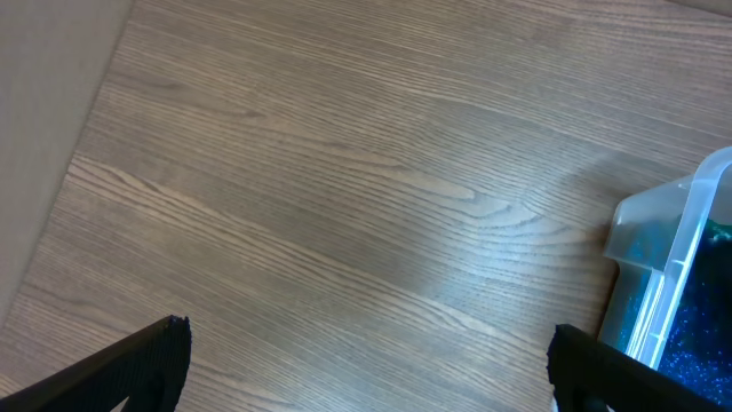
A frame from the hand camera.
What's the distance to the container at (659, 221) from the camera position in mm?

Approximately 287 millimeters

State the lateral offset of the container with respect to the gripper tips. (in mm)

Right 227 millimeters

